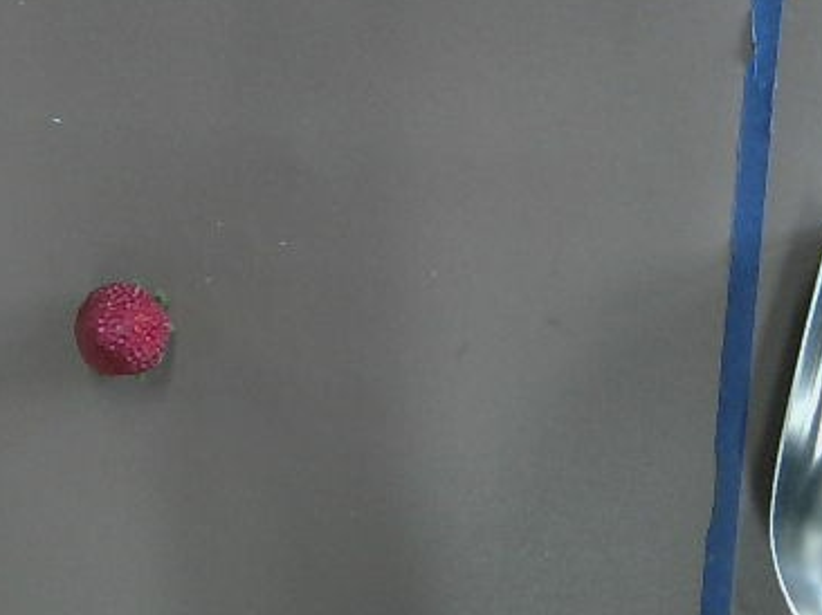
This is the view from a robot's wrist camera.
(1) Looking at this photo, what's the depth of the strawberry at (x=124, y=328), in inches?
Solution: It's 13.4 inches away.
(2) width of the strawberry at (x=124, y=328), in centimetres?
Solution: I'd estimate 3.1 centimetres.
